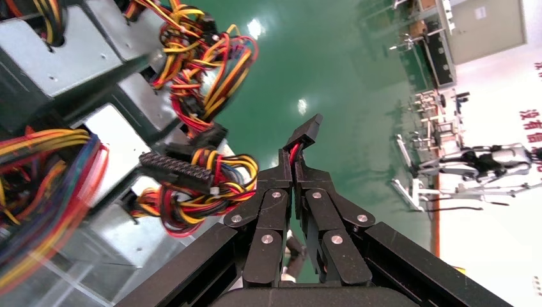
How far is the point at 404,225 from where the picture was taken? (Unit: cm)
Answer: The point at 404,225 sits about 394.8 centimetres away.
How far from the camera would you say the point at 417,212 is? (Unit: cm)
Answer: 448.7 centimetres, roughly.
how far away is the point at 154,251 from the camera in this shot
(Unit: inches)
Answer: It's roughly 12.1 inches from the lens.
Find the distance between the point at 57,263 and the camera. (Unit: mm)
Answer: It's about 305 millimetres away.
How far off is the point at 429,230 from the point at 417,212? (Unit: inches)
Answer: About 22.7 inches.
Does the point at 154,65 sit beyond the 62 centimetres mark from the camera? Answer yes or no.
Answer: no
